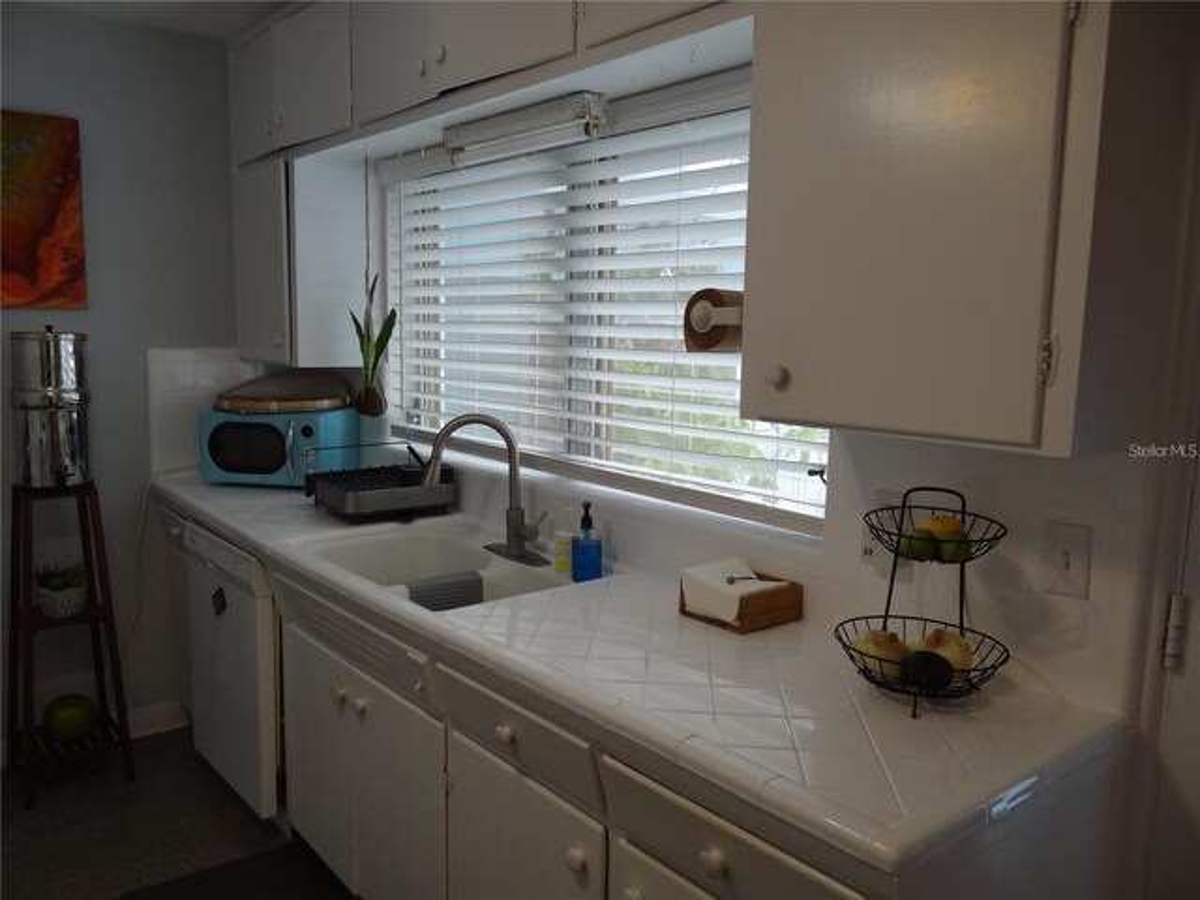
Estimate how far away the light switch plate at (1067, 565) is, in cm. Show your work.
Opposite edges: (1068, 522), (1064, 596)
Physical size ≈ 11.3 cm
Size in pixels = sqrt((1068 - 1064)^2 + (596 - 522)^2) = 74 px
Focal length ≈ 920 px
Depth = focal length * physical size / size in pixels = 920 * 11.3 / 74 = 140.5 cm
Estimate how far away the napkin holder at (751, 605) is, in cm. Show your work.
Opposite edges: (679, 611), (804, 597)
Physical size ≈ 23.3 cm
Size in pixels = sqrt((804 - 679)^2 + (611 - 597)^2) = 126 px
Depth = focal length * physical size / size in pixels = 920 * 23.3 / 126 = 170.1 cm
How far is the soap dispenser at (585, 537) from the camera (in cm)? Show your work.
Opposite edges: (586, 501), (586, 581)
Physical size ≈ 18.2 cm
Size in pixels = 581 - 501 = 80 px
Depth = focal length * physical size / size in pixels = 920 * 18.2 / 80 = 209.3 cm
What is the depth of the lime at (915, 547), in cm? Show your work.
Opposite edges: (899, 544), (937, 545)
Physical size ≈ 5.9 cm
Size in pixels = sqrt((937 - 899)^2 + (545 - 544)^2) = 38 px
Depth = focal length * physical size / size in pixels = 920 * 5.9 / 38 = 142.8 cm
